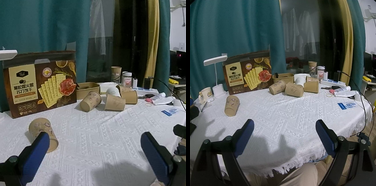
the white tablecloth located at (96, 138) ↔ pixel (172, 7) distance ... 2.565 m
spatial distance the cracker box located at (40, 84) to the brown paper cup located at (41, 125) ... 0.225 m
proximity winner the brown paper cup located at (41, 125) vs pixel (133, 133) ... the brown paper cup located at (41, 125)
the white tablecloth located at (96, 138) distance from viewpoint ... 0.361 m
farthest of pixel (70, 82) and the cracker box located at (40, 84) ... pixel (70, 82)
